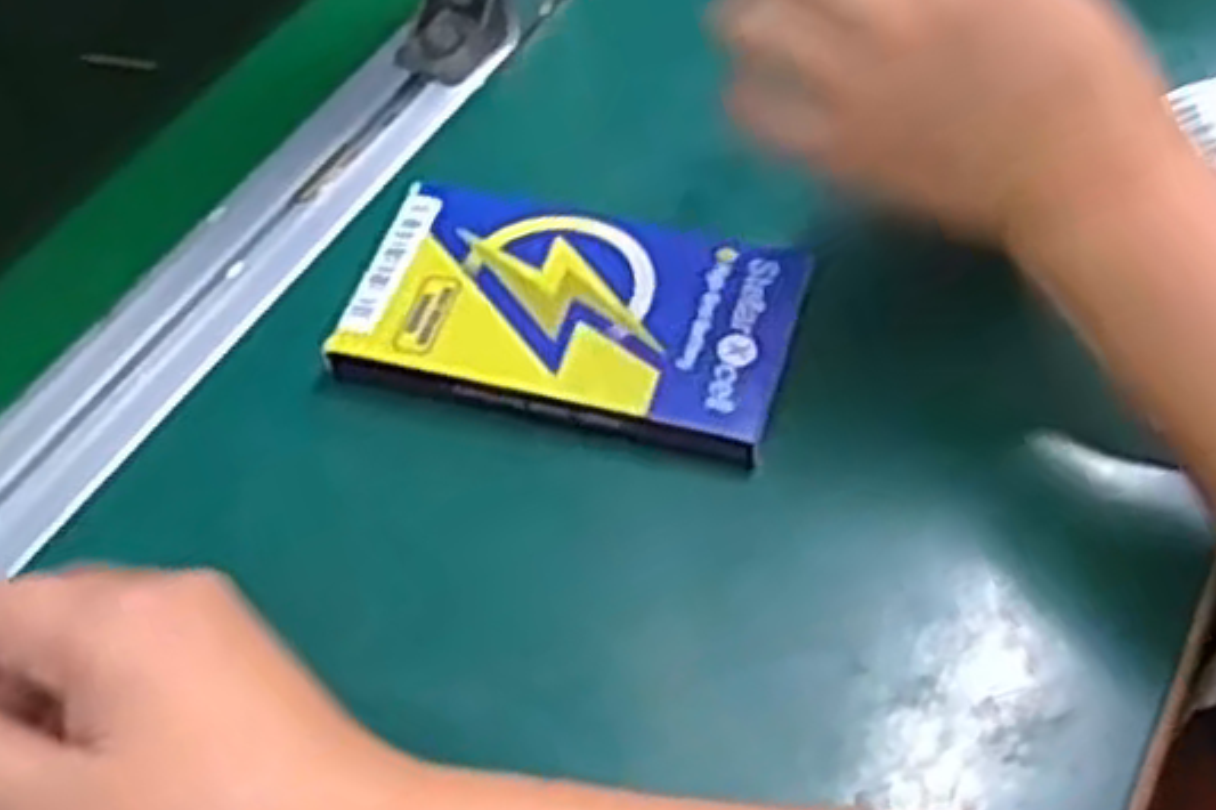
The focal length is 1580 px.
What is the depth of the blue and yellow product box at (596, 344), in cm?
49.2
